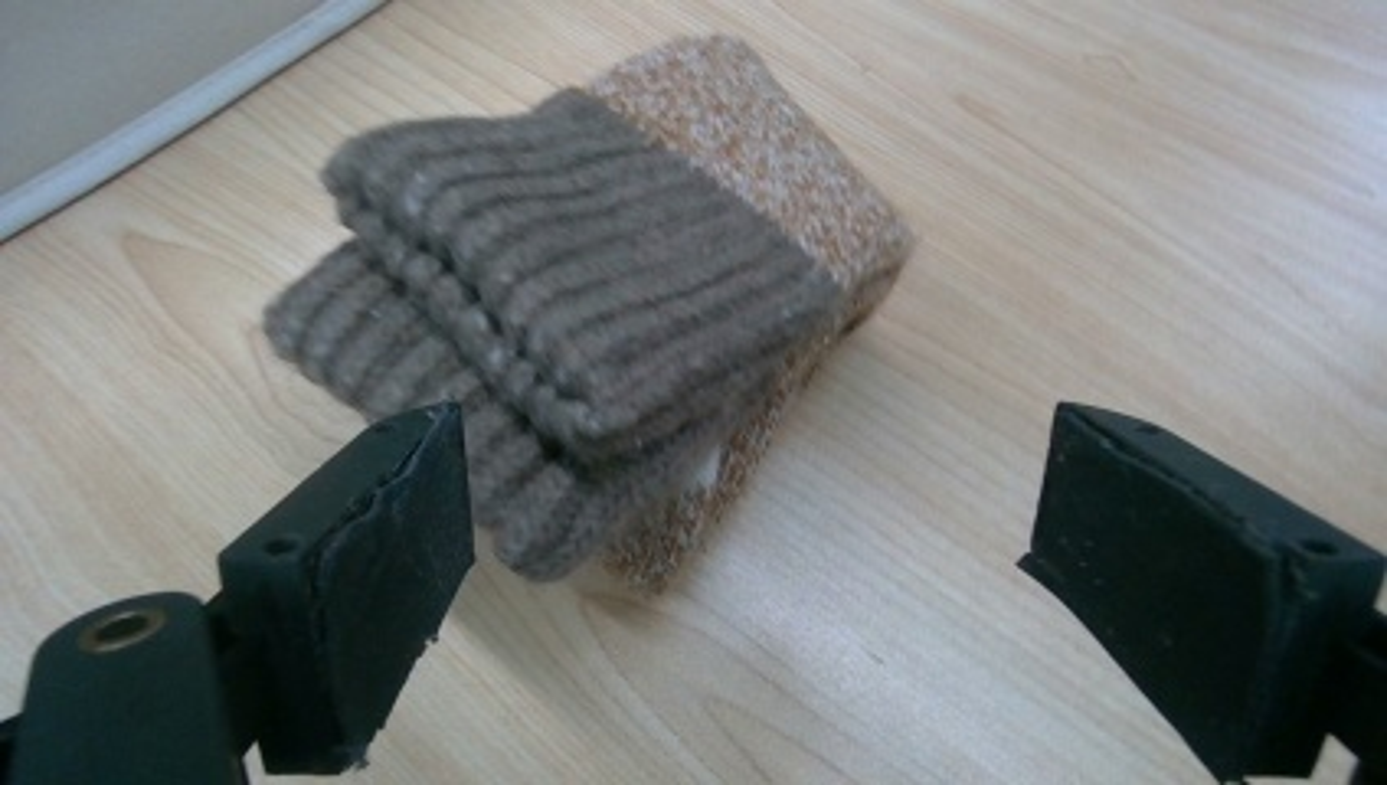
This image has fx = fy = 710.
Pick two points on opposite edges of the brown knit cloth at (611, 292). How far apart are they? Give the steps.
Actual size: about 9.7 cm
Edge pixels: (428, 122), (766, 435)
Size in pixels = sqrt((766 - 428)^2 + (435 - 122)^2) = 461 px
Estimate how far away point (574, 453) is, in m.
0.12
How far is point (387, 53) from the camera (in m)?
0.26
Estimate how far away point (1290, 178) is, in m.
0.26
